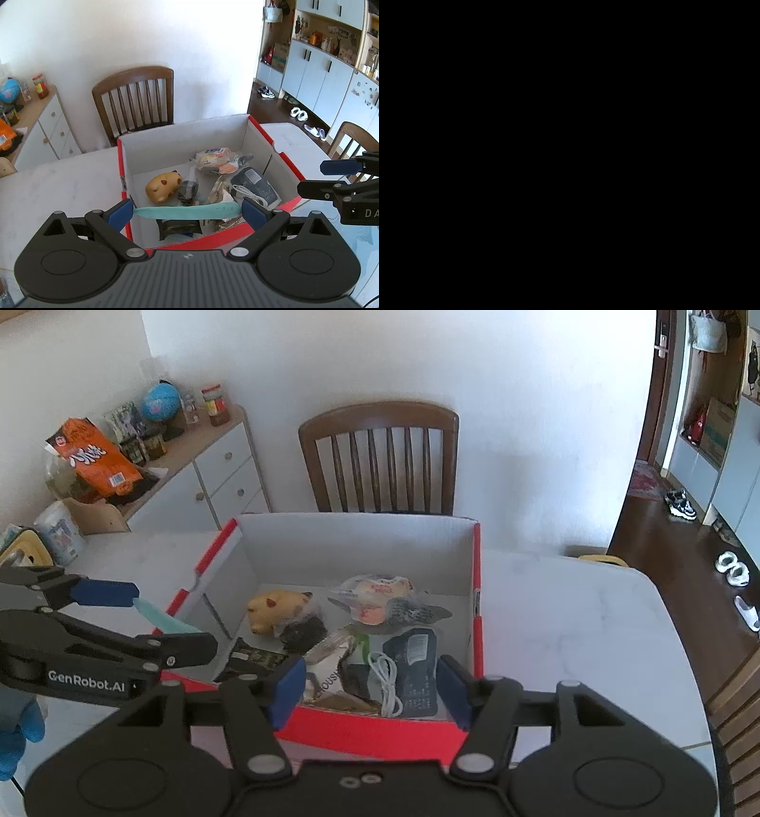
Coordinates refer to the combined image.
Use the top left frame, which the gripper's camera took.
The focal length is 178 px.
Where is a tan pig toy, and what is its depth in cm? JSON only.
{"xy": [163, 187], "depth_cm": 30.6}
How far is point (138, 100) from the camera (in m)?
0.954
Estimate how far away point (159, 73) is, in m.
0.865
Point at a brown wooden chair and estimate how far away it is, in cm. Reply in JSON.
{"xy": [137, 99], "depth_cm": 95.5}
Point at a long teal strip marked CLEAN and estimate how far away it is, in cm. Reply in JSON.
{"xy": [189, 211], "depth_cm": 14.0}
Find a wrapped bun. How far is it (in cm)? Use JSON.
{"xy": [214, 158], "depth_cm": 33.7}
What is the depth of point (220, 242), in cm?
24.0
